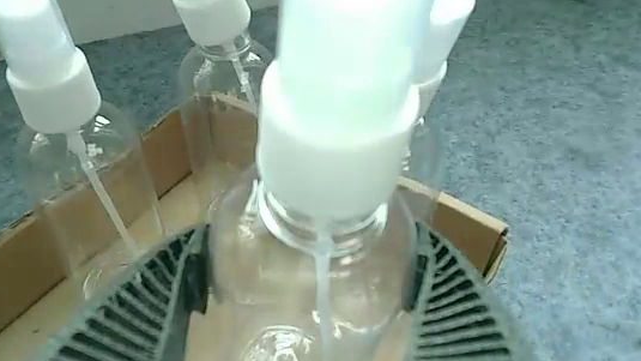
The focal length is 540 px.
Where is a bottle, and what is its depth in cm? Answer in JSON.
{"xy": [222, 72], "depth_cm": 19.0}
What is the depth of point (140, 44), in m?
0.38
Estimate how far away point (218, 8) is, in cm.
17.3
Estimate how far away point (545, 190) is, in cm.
27.1
